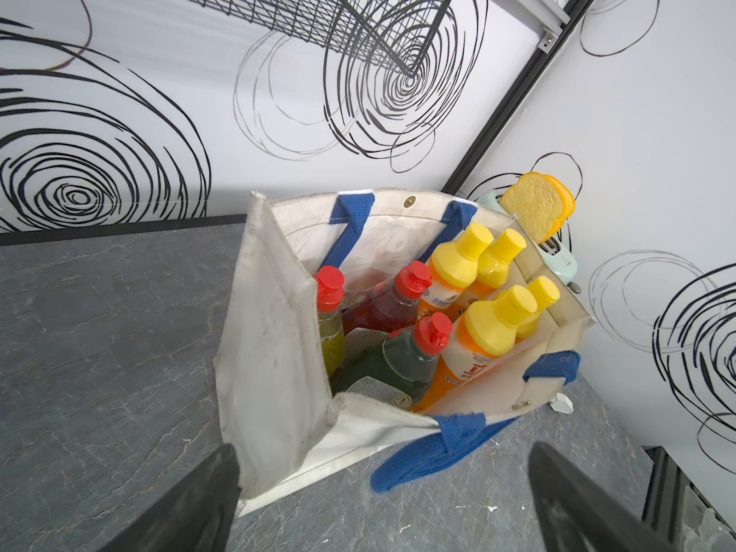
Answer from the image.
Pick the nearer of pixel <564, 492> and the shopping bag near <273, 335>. pixel <564, 492>
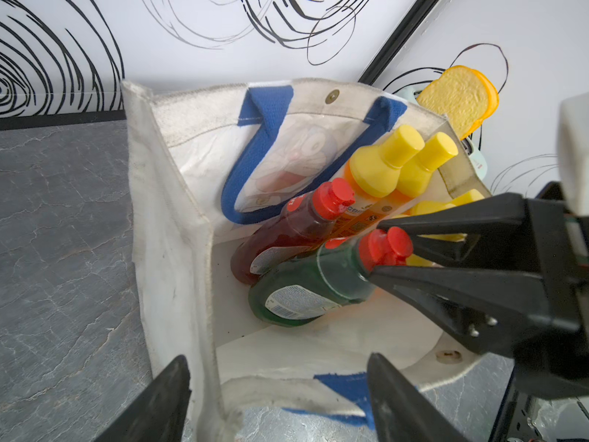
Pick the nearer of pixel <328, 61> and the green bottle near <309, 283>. the green bottle near <309, 283>
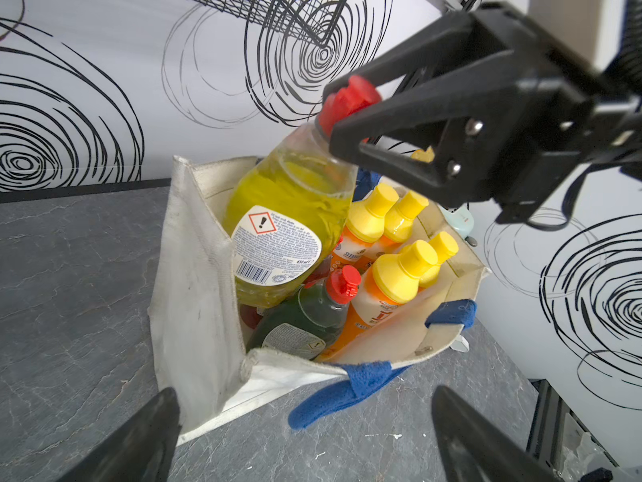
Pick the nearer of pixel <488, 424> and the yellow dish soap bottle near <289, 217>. pixel <488, 424>
